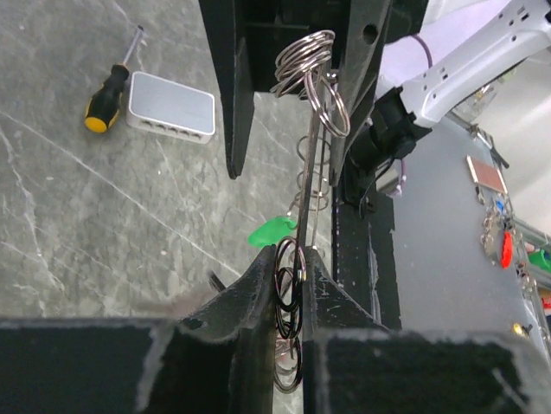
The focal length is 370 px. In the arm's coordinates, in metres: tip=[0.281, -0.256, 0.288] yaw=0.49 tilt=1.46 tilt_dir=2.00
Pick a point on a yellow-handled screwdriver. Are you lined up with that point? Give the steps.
Yellow-handled screwdriver: pixel (102, 110)
Going straight down, the gripper lands at: (147, 359)
Gap right in the picture ≈ -0.109 m
Gap up in the picture ≈ 0.234 m
Picture right, in the arm's axes = (cos(yaw), sin(yaw)) = (cos(0.49), sin(0.49)) = (0.882, 0.471)
Picture up, in the arm's axes = (-sin(yaw), cos(yaw)) = (-0.471, 0.882)
Move = gap right × picture right + gap up × picture up = -0.109 × (0.882, 0.471) + 0.234 × (-0.471, 0.882) = (-0.206, 0.155) m
New position = tip + move = (0.281, -0.256) + (-0.206, 0.155) = (0.075, -0.101) m
Distance to move = √((-0.206)² + 0.155²) = 0.258 m
Lined up (within 0.02 m)? 0.258 ≥ 0.02, so no
